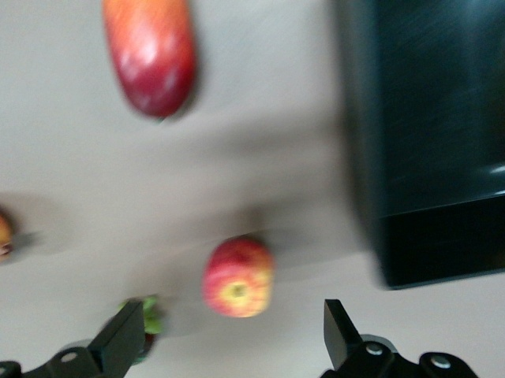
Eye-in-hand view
The lateral offset of the box at x=426, y=141 from the gripper fingertips is 174 mm to the right.
Looking down the gripper's axis, the fingertips are behind the apple at x=237, y=278 by 106 mm.
Looking down the gripper's axis, the fingertips are behind the box at x=426, y=141 by 136 mm.
To aim directly at the box at x=426, y=141, the end effector must shift, in its own camera frame, up.
